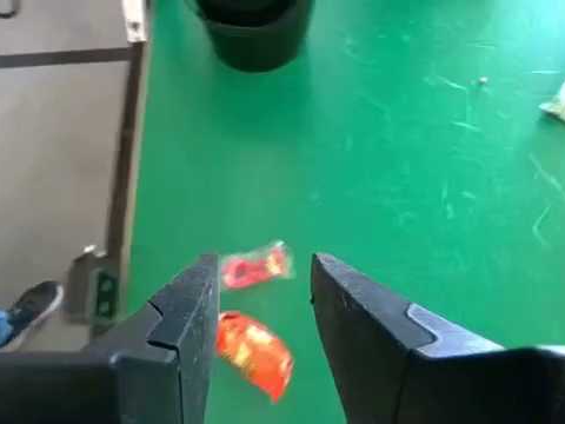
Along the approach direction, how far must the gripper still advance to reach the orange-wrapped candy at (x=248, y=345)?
159 millimeters.
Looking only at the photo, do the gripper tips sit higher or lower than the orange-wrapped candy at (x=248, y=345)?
The gripper tips are higher in the photo.
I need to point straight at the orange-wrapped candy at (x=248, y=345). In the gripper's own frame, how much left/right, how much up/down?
1 millimeter left / 158 millimeters down.
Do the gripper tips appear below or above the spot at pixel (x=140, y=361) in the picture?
The gripper tips appear above the spot at pixel (x=140, y=361) in the picture.
